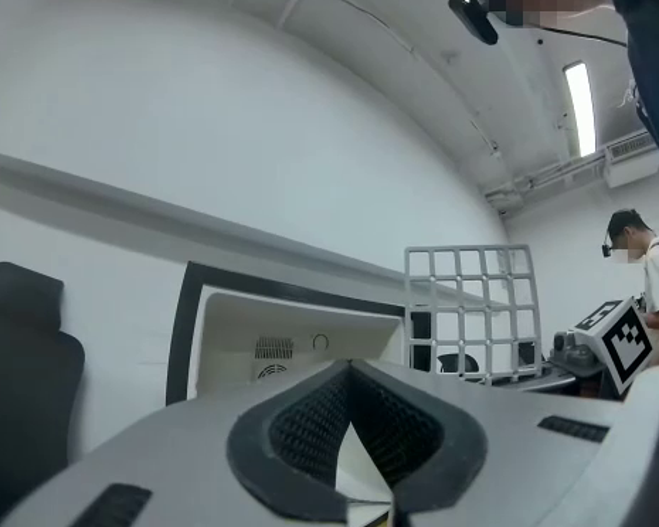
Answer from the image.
[request] Which is further off, the point at x=380, y=207 or the point at x=417, y=414?
[reply] the point at x=380, y=207
[request] If I'm looking through this camera, how far away is the point at x=537, y=223?
[reply] 2285 millimeters
[request] how far behind the point at x=262, y=207, depth-wise, is the point at x=366, y=182?
[reply] 347 millimeters
[request] Under 1400 millimeters from the camera, the point at x=347, y=216?
[reply] yep
[request] Does the gap between the lens and the point at x=207, y=367 exceed 800 millimeters?
[reply] nope
